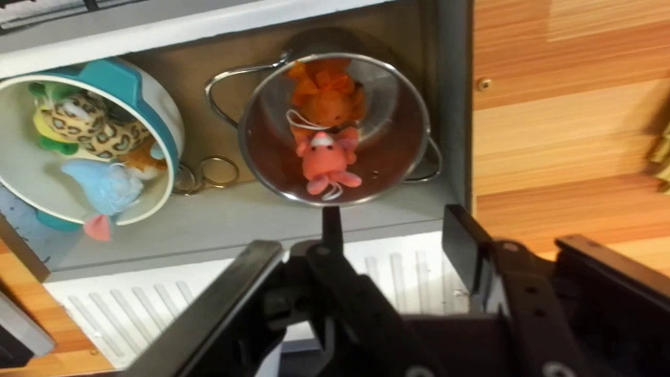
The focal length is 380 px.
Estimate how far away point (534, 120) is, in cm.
21.6
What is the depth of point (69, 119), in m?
0.24
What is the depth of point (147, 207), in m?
0.30
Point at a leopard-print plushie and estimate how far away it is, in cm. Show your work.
Position in the image: (108, 136)
Opposite edges: (82, 147), (105, 106)
Size in pixels = sqrt((105 - 82)^2 + (147 - 106)^2) = 47 px
True size ≈ 3.3 cm
Distance from the camera = focal length * true size / size in pixels = 380 * 3.3 / 47 = 26.7 cm
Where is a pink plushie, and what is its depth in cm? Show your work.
Position in the image: (326, 153)
Opposite edges: (325, 133), (334, 198)
Size in pixels = sqrt((334 - 325)^2 + (198 - 133)^2) = 66 px
True size ≈ 5.1 cm
Distance from the camera = focal length * true size / size in pixels = 380 * 5.1 / 66 = 29.4 cm
